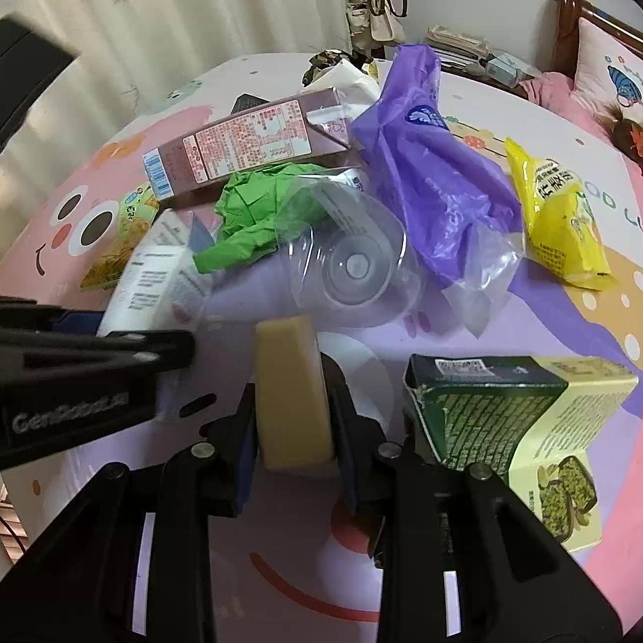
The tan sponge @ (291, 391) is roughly 2.5 cm across.
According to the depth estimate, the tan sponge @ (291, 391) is 10.1 cm from the camera.
